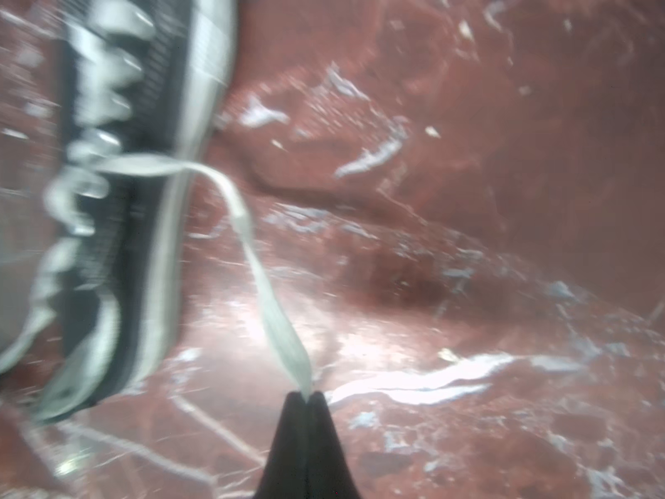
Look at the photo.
- How far is point (309, 324) located from point (126, 62), in cm? Reply in plain English.
- I get 14.0 cm.
- Give me the range from the camera to point (102, 145). [cm] Reply in plain English.
- The camera is 10.4 cm from point (102, 145).
- Please compare point (464, 411) and point (77, 384) and say which is nearer to the camera. Reply in plain English.
- I'd say point (77, 384).
- From this vantage point, how far off is point (309, 324), in cm? Reply in plain English.
- I'd estimate 15.7 cm.
